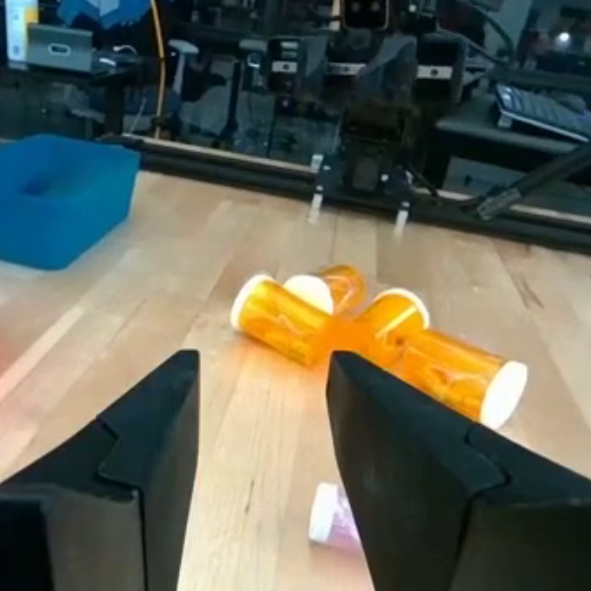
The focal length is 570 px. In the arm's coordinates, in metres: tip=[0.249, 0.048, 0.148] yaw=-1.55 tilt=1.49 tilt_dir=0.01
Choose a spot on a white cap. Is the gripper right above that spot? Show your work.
White cap: at (305, 286)
Going straight down, the gripper lands: below the picture
Offset right in the picture ≈ 0.075 m
Offset up in the picture ≈ 0.289 m
Picture right, in the arm's axes = (cos(yaw), sin(yaw)) = (cos(-1.55), sin(-1.55)) = (0.021, -1.000)
Picture up, in the arm's axes = (-sin(yaw), cos(yaw)) = (1.000, 0.021)
Move = offset right × picture right + offset up × picture up = 0.075 × (0.021, -1.000) + 0.289 × (1.000, 0.021) = (0.291, -0.069) m
New position = tip + move = (0.249, 0.048) + (0.291, -0.069) = (0.540, -0.021) m
Distance to move = √(0.291² + (-0.069)²) = 0.299 m
Lined up (within 0.02 m)? 0.299 ≥ 0.02, so no
